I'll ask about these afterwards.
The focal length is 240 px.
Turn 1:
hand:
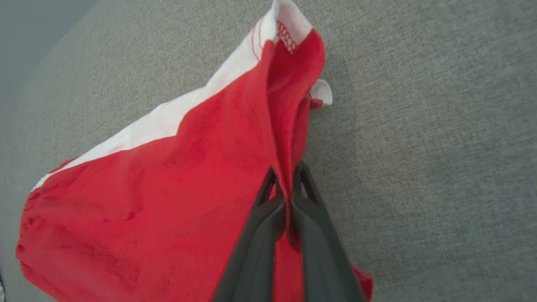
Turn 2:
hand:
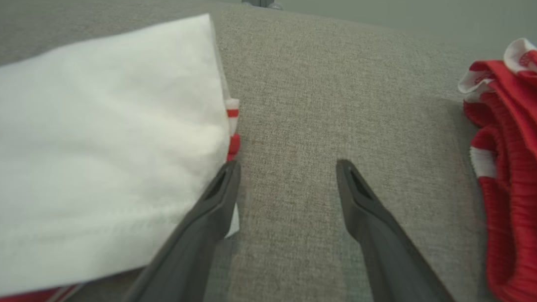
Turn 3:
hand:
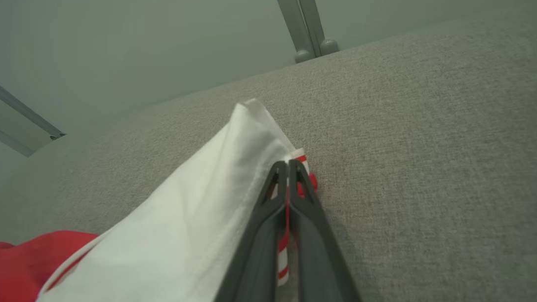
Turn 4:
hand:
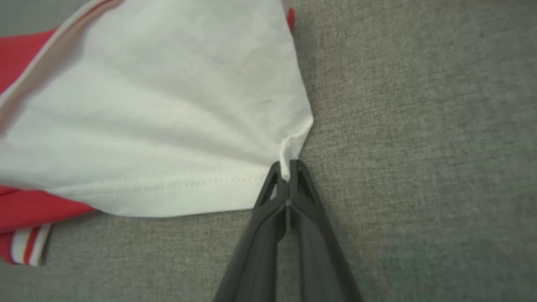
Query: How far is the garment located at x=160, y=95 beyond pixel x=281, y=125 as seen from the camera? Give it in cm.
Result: 2.0 cm
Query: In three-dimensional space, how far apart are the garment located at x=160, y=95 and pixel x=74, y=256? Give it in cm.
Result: 9.2 cm
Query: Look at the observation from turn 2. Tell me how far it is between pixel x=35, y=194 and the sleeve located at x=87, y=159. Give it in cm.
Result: 1.5 cm
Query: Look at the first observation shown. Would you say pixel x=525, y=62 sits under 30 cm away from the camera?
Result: yes
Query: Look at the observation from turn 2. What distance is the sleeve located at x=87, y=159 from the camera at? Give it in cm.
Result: 7.0 cm
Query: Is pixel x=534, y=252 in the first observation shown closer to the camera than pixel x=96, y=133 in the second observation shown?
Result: no
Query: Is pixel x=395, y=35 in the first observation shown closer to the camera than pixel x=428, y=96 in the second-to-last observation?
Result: yes
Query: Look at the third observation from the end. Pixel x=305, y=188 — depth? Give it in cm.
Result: 11.5 cm
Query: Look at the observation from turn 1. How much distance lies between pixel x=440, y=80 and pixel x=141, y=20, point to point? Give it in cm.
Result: 25.2 cm
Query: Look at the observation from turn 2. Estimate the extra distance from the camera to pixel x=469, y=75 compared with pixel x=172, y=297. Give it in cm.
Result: 8.0 cm
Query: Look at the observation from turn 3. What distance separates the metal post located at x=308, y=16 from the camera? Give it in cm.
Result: 48.1 cm
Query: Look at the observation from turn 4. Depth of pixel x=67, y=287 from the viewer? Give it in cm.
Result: 12.0 cm
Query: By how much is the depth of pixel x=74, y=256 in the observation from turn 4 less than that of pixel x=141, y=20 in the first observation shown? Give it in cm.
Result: 10.8 cm
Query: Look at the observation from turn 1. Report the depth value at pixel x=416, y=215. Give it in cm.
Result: 12.2 cm
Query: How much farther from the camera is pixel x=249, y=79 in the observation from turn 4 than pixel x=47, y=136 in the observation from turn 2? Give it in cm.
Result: 3.3 cm
